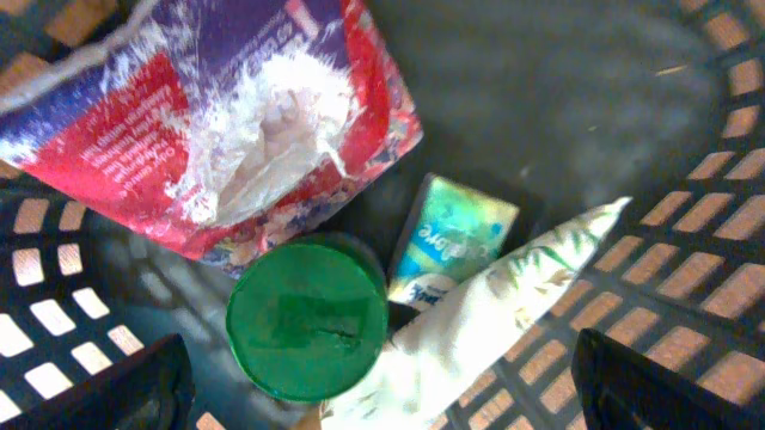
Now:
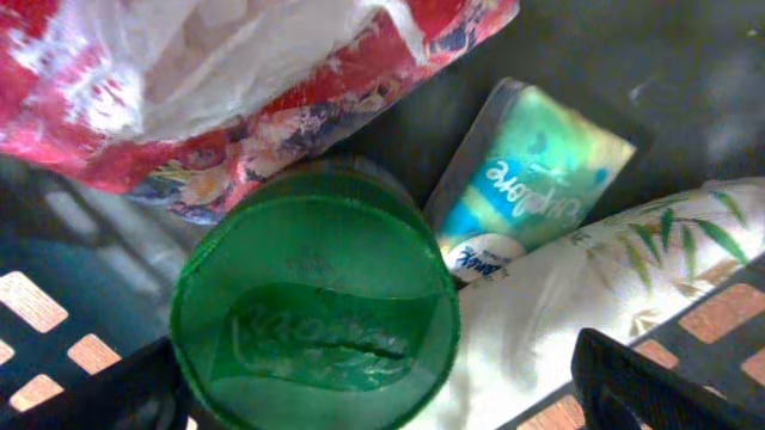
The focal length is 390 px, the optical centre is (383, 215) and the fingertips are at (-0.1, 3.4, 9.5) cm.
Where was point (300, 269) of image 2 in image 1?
[294, 286]
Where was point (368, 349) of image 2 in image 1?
[335, 331]
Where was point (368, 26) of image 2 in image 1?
[326, 159]
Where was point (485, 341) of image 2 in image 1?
[429, 346]
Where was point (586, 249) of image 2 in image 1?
[485, 275]
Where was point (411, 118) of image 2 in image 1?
[374, 203]
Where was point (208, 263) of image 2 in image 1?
[246, 285]
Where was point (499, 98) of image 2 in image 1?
[425, 185]
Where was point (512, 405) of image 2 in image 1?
[450, 388]
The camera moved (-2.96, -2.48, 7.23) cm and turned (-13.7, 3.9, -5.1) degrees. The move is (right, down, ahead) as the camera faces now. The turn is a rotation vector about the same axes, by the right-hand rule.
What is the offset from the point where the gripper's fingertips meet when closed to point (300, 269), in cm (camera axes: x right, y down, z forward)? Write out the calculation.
Match in image 1: (294, 286)
Lens distortion: small
Without the rotation = (294, 286) rotated by (13.7, -3.9, 5.1) degrees = (265, 183)
Disparity in y = 183 - 269 = -86 px
Pixels from centre = 183 - 215 = -32 px
Depth = (focal length * move down - pixels from centre * move ahead) / disparity = (390 * (-2.48) - (-32) * 7.23) / (-86) = (-967.2 - (-231.36)) / (-86) = -735.84 / (-86) = 8.6 cm
Right of the camera = (x - centre x) * depth / focal length = (300 - 383) * 8.6 / 390 = -1.8 cm
Down from the camera = (y - centre y) * depth / focal length = (269 - 215) * 8.6 / 390 = 1.2 cm
From the fingertips = (right, down, depth) - fingertips = (-1.8, 1.2, 8.6) - (-0.1, 3.4, 9.5) = (-1.7, -2.2, -0.9) cm
Between the fingers? no
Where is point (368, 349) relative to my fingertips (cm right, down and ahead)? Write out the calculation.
Match in image 1: (335, 331)
Lens distortion: small
Without the rotation = (335, 331) rotated by (13.7, -3.9, 5.1) degrees = (304, 230)
Disparity in y = 230 - 349 = -119 px
Pixels from centre = 230 - 215 = 15 px
Depth = (focal length * move down - pixels from centre * move ahead) / disparity = (390 * (-2.48) - 15 * 7.23) / (-119) = (-967.2 - 108.45) / (-119) = -1075.65 / (-119) = 9.0 cm
Right of the camera = (x - centre x) * depth / focal length = (368 - 383) * 9.0 / 390 = -0.3 cm
Down from the camera = (y - centre y) * depth / focal length = (349 - 215) * 9.0 / 390 = 3.1 cm
From the fingertips = (right, down, depth) - fingertips = (-0.3, 3.1, 9.0) - (-0.1, 3.4, 9.5) = (-0.2, -0.3, -0.5) cm
Between the fingers? yes
